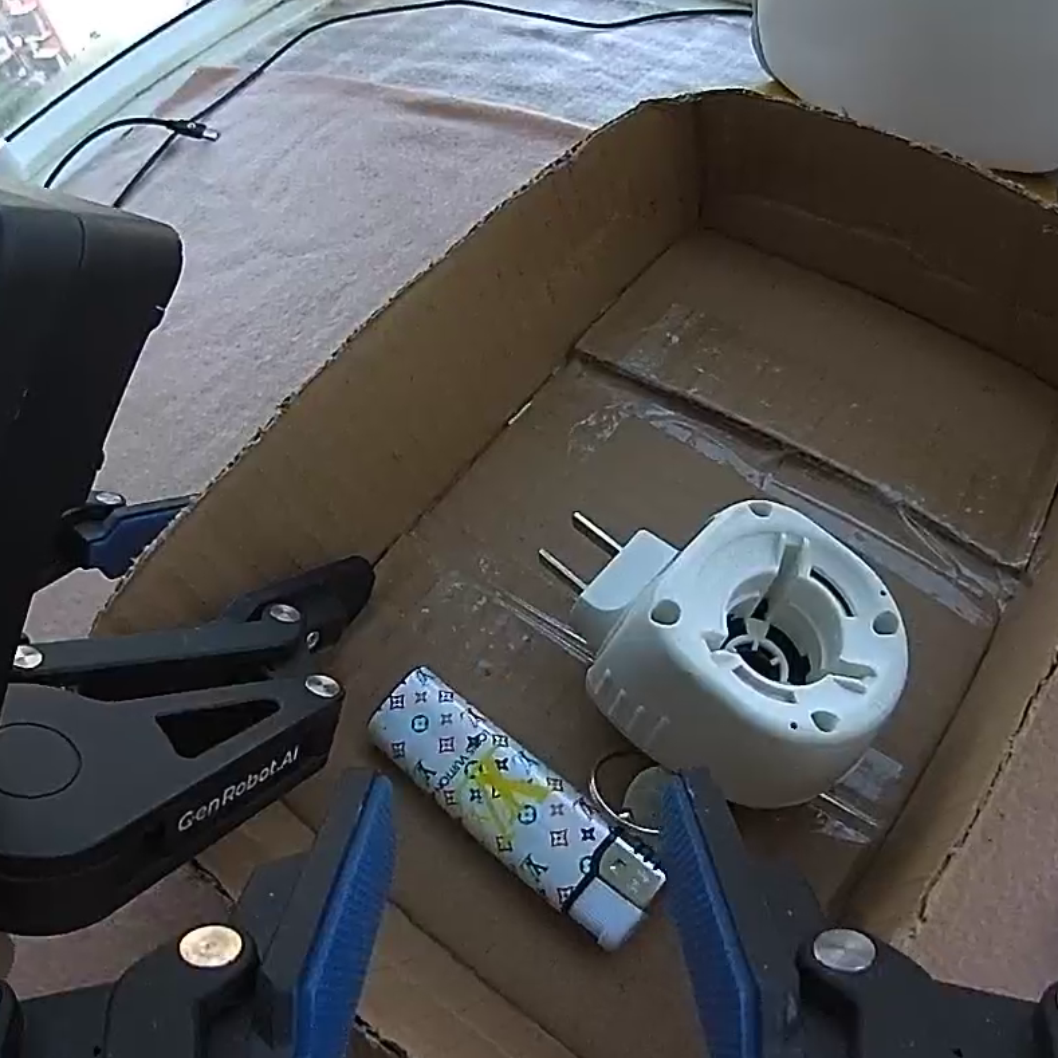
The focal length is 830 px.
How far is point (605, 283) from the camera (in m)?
0.260
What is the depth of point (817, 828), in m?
0.182
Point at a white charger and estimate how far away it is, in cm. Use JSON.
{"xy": [719, 653], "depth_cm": 15.1}
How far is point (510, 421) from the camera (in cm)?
25.3
